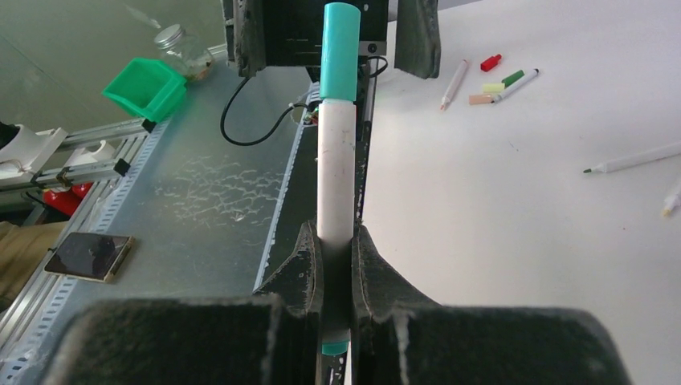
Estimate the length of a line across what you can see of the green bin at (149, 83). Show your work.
Actual size: about 13.5 cm
Edges: (129, 113), (166, 64)
Size in pixels = sqrt((166 - 129)^2 + (113 - 64)^2) = 61 px
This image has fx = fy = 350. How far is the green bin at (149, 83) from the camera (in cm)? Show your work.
Depth = focal length * actual size / size in pixels = 350 * 13.5 / 61 = 77.5 cm
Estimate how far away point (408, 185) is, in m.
0.456
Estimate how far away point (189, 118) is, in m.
0.736
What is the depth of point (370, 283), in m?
0.086
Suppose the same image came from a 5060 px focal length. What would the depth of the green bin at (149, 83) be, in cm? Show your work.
Depth = focal length * actual size / size in pixels = 5060 * 13.5 / 61 = 1119.8 cm
